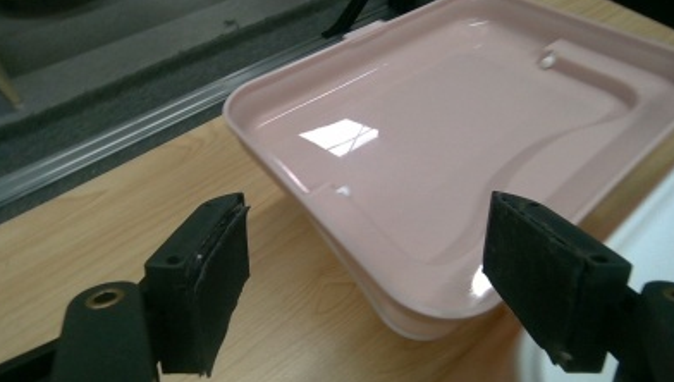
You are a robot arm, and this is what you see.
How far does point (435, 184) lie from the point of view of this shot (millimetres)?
Looks like 183 mm.
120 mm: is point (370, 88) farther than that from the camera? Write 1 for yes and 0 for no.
1
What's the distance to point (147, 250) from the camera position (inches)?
9.9 in or so.
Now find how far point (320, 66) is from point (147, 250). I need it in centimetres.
About 16.8 cm, straight-line.
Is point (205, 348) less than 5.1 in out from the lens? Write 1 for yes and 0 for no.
1
